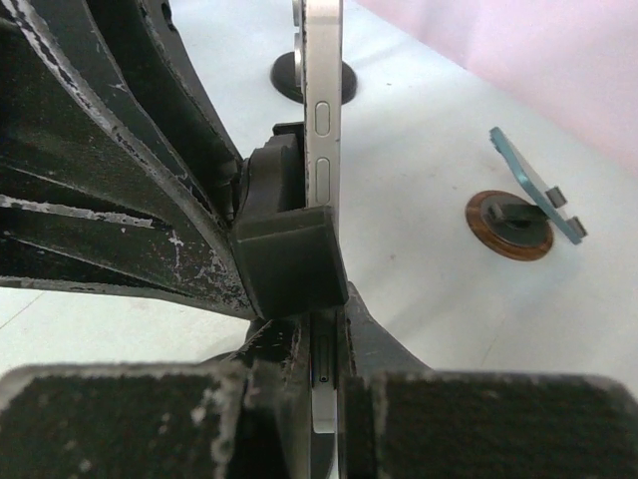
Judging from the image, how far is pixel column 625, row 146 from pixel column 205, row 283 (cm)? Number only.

63.6

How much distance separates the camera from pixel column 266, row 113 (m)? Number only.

0.501

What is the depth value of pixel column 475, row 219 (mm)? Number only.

435

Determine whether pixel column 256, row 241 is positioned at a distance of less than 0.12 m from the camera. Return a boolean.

True

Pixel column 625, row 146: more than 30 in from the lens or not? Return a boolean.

False

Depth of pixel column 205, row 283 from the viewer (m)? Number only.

0.120

